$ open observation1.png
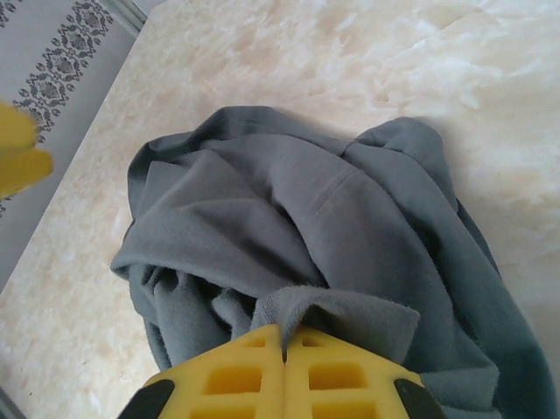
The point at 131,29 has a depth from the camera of 75.0 centimeters.
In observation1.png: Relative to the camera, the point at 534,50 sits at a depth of 23.1 centimeters.
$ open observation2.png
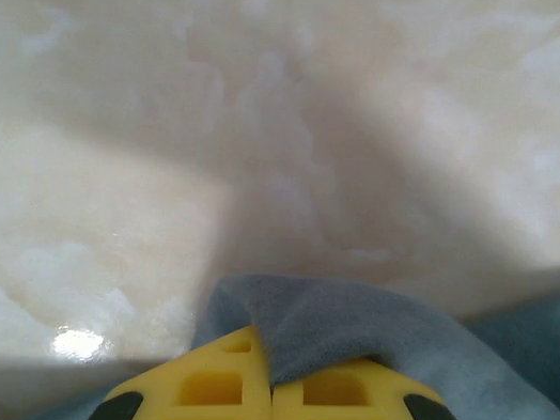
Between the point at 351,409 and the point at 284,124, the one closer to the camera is the point at 351,409.
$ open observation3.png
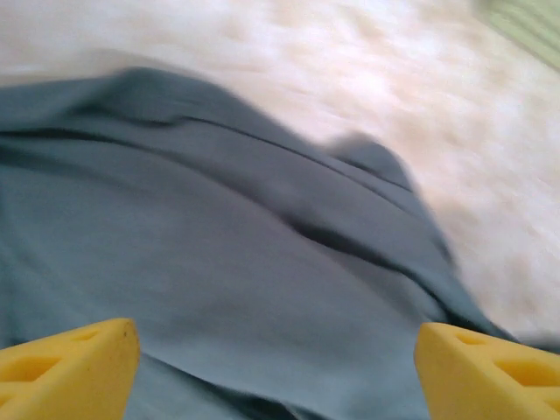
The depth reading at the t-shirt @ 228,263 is 22.7 centimeters.
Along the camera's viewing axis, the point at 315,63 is 29.4 centimeters out.
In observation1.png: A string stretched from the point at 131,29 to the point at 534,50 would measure 77.9 centimeters.
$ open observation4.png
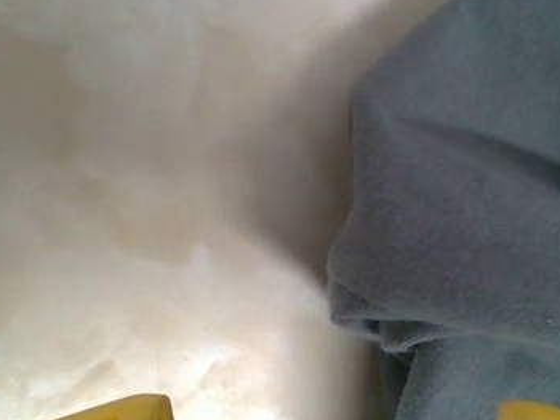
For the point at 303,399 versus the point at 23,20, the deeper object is the point at 303,399.
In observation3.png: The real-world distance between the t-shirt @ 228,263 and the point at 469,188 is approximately 28.2 centimeters.
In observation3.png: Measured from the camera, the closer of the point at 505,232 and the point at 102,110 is the point at 102,110.
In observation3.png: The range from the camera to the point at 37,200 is 19.8 centimeters.
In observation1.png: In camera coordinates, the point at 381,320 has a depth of 9.3 centimeters.
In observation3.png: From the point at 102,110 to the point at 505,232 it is 41.7 centimeters.
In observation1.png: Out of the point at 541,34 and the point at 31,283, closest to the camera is the point at 541,34.
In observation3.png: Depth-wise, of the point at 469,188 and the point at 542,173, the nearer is the point at 469,188.
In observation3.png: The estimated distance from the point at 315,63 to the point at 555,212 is 36.9 centimeters.
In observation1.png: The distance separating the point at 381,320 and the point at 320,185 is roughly 12.6 centimeters.
